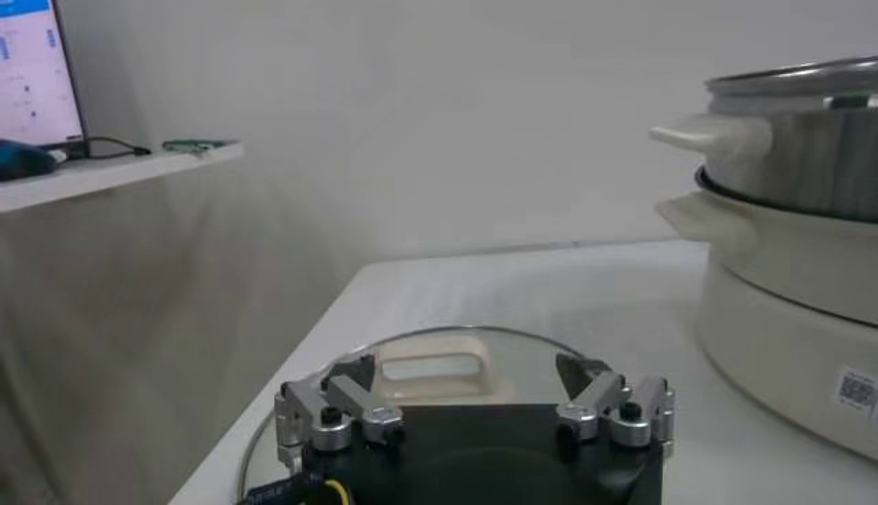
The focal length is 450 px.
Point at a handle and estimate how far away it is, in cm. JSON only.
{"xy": [718, 136], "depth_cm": 26.6}
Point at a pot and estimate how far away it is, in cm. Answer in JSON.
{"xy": [785, 137], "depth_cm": 24.8}
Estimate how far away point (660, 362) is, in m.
0.377
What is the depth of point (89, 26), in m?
0.675
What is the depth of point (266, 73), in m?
0.658
